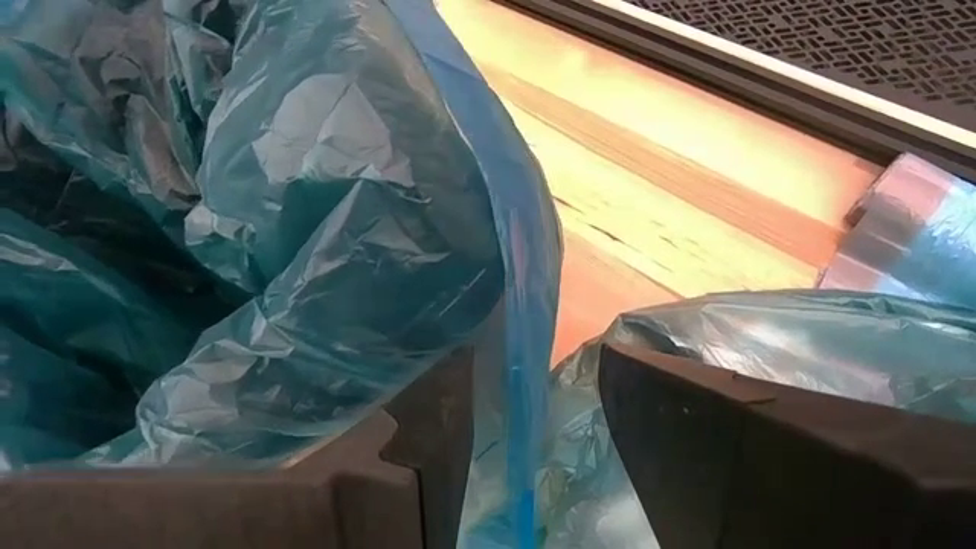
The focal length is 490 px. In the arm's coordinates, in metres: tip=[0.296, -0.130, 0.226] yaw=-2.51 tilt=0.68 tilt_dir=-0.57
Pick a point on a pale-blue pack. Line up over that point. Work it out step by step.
Pale-blue pack: pixel (915, 215)
Going straight down, the gripper lands at: (606, 396)
Offset right in the picture ≈ 0.181 m
Offset up in the picture ≈ 0.098 m
Picture right, in the arm's axes = (cos(yaw), sin(yaw)) = (cos(-2.51), sin(-2.51)) = (-0.807, -0.590)
Picture up, in the arm's axes = (-sin(yaw), cos(yaw)) = (0.590, -0.807)
Move = offset right × picture right + offset up × picture up = 0.181 × (-0.807, -0.590) + 0.098 × (0.590, -0.807) = (-0.088, -0.186) m
Goal = tip + move = (0.296, -0.130) + (-0.088, -0.186) = (0.208, -0.316) m
Length of the move = √((-0.088)² + (-0.186)²) = 0.206 m
Lined up to begin with (within 0.02 m)? 0.206 ≥ 0.02, so no
